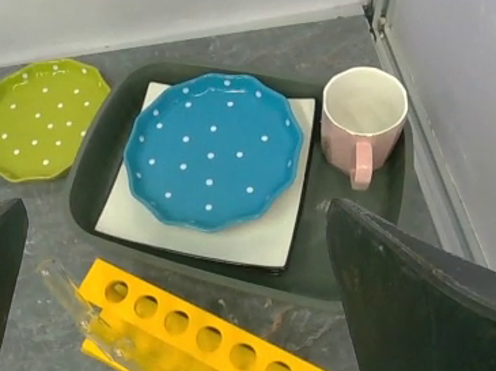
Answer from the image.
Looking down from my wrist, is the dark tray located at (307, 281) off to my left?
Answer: no
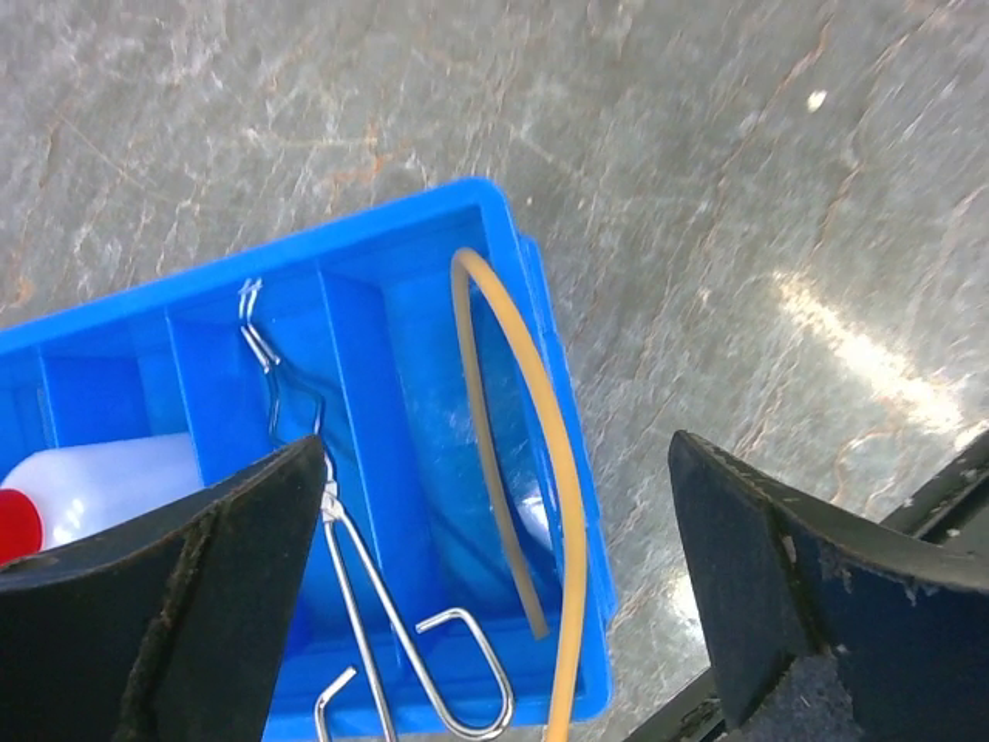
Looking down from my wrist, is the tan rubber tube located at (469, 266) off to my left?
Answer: yes
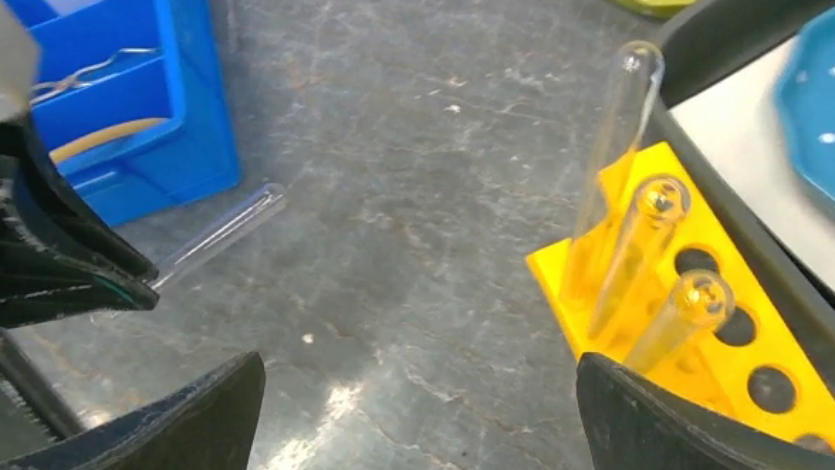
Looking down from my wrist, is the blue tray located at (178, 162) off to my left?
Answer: yes
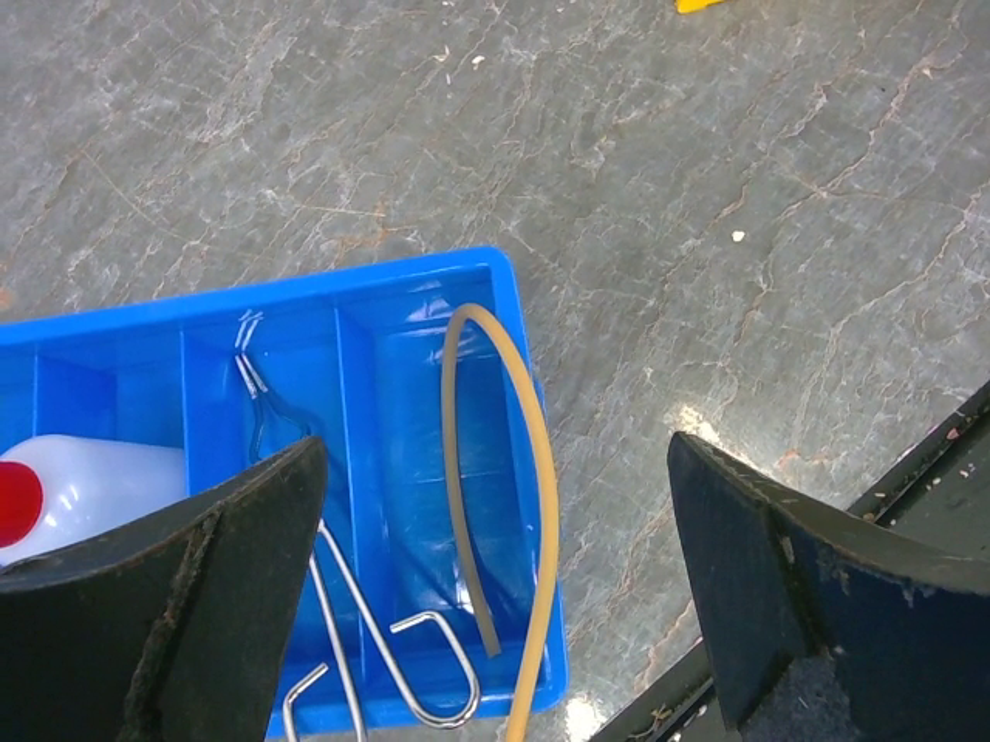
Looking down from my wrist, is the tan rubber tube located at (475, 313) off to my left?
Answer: yes
